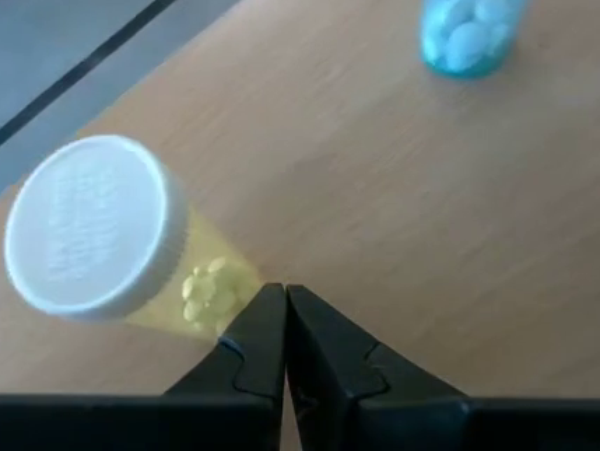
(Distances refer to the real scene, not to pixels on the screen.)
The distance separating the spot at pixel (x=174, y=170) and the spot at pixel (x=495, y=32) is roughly 9 centimetres.
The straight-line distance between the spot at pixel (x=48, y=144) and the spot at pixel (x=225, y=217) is 165 centimetres.
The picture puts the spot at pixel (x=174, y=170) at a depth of 13 centimetres.
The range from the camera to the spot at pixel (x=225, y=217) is 13 centimetres.
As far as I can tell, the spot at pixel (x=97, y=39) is 161 centimetres from the camera.
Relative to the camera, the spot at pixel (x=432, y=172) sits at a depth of 12 centimetres.
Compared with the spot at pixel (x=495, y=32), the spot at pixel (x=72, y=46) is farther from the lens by 152 centimetres.
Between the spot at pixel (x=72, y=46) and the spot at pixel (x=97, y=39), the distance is 11 centimetres.
